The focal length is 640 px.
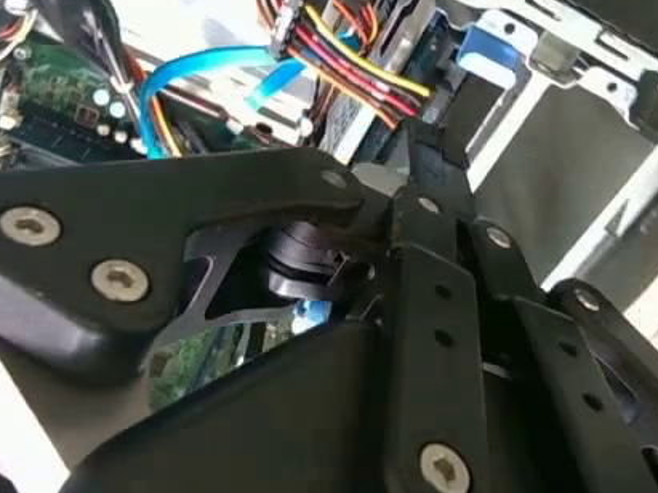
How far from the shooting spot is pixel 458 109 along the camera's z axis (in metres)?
0.185

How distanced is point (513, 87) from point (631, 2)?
0.044m

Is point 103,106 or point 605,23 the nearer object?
point 605,23

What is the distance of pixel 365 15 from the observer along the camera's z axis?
22.4cm

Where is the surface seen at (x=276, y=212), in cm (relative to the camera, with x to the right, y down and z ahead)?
(-0.8, -0.5, 10.0)

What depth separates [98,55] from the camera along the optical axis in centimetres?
26.2

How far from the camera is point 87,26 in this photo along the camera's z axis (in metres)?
0.250

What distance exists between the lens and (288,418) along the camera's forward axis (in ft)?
0.234

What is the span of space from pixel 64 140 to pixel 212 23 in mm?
96

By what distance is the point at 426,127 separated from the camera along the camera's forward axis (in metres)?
0.152

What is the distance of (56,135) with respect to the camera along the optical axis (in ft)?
1.085

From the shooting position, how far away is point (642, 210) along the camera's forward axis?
181 mm

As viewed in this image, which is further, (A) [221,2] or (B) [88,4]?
(A) [221,2]

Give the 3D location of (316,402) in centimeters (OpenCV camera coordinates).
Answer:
(-0.1, 1.8, 7.5)

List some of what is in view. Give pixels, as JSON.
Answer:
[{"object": "cage", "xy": [577, 55]}]

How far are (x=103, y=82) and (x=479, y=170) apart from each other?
0.219 meters

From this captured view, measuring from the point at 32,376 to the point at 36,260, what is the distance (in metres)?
0.012

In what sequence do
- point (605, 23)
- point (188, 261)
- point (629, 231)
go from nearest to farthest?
1. point (188, 261)
2. point (605, 23)
3. point (629, 231)
